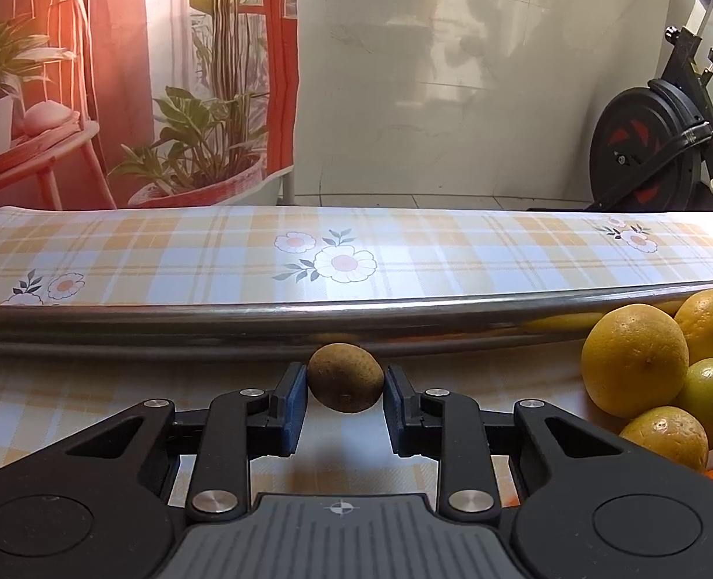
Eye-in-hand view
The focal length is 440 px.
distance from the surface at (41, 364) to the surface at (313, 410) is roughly 14.4 centimetres
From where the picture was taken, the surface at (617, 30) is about 106.6 centimetres away.
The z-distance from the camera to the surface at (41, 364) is 17.9 centimetres.
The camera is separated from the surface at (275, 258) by 27.2 centimetres.
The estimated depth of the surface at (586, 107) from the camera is 124.9 centimetres.
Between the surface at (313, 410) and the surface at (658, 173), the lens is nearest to the surface at (313, 410).
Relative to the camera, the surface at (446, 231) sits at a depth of 31.5 centimetres.
